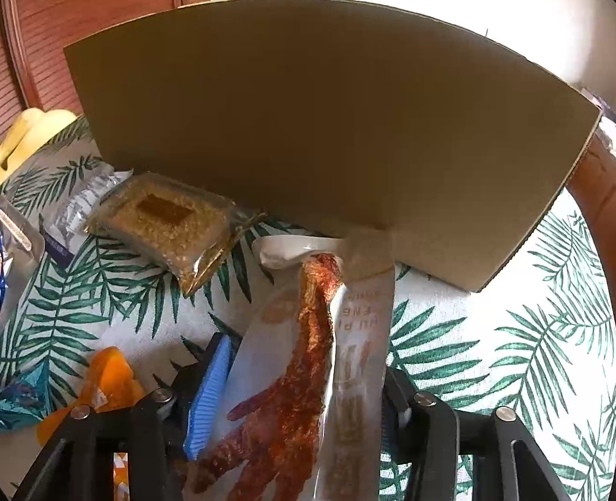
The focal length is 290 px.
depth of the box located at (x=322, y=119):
11 centimeters
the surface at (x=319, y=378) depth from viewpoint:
9 centimeters
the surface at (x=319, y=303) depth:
11 centimeters
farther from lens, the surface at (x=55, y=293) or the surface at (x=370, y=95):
the surface at (x=55, y=293)
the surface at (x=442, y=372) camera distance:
12 centimeters
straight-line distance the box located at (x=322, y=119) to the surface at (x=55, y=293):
18 centimeters
